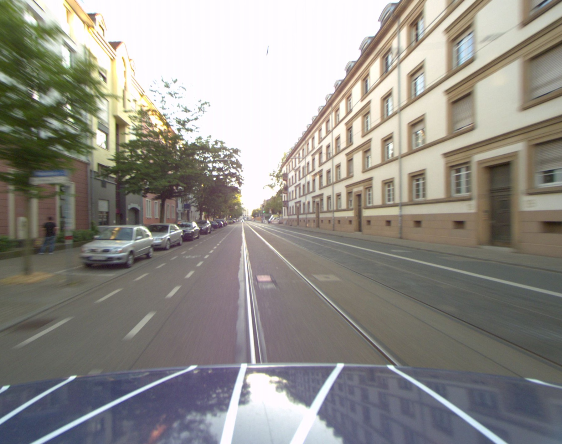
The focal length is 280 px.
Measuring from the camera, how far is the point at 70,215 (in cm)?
1589

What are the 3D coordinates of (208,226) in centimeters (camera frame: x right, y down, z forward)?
(-831, 54, 3083)

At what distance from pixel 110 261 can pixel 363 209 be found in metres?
22.0

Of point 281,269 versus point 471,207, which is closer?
point 281,269

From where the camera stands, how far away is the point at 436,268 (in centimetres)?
994

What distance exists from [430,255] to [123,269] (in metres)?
12.6

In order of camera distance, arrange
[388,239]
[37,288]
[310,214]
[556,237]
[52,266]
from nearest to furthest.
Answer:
[37,288], [52,266], [556,237], [388,239], [310,214]

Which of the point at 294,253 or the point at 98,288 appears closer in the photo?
the point at 98,288

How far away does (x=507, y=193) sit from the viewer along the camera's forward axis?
1306 centimetres

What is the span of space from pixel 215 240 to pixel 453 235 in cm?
1560

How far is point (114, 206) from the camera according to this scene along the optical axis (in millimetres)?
21707

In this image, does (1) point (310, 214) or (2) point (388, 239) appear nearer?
(2) point (388, 239)

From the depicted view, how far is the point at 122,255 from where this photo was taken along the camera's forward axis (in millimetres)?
8732

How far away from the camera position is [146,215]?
2929cm

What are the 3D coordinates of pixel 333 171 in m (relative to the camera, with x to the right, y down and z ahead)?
(5.77, -5.87, 34.40)

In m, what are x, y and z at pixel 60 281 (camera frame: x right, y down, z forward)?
(-6.19, 1.66, 7.21)

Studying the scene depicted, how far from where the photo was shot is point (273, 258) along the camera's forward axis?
11766 mm

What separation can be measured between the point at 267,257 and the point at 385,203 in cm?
1384

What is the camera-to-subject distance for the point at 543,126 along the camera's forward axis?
37.0 ft

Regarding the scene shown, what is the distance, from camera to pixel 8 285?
6.59 metres

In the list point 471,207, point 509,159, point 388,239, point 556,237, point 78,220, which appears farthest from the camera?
point 388,239

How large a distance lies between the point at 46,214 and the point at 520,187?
21573mm

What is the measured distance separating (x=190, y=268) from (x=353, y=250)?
8849 mm
